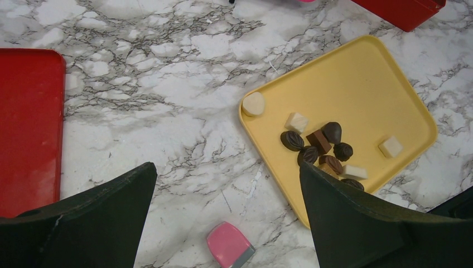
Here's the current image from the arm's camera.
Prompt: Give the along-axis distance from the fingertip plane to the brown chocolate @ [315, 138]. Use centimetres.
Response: 13.8 centimetres

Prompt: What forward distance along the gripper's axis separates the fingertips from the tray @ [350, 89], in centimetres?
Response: 23.4 centimetres

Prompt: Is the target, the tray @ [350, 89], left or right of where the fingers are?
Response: right

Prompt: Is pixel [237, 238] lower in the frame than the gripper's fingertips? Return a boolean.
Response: true

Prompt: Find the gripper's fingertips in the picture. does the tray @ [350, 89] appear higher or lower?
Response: higher

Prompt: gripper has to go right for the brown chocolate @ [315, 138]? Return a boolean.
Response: true

